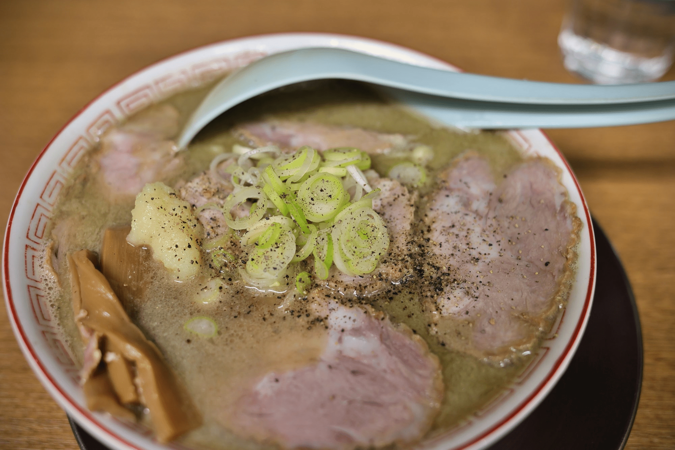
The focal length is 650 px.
The distance from the camera to the sliced green onion at pixel (358, 240) is 21 cm.
The sliced chashu pork at pixel (498, 255) has a depth from the camera of 22 cm.
Between the sliced chashu pork at pixel (498, 255) and the sliced green onion at pixel (358, 240), the distance is 5 cm.
The distance between the lens and the point at (562, 306) is 20 cm.
The camera depth at the point at (399, 147) is 25 cm.
Seen from the camera, the point at (492, 120) lies at a depth of 25 cm.
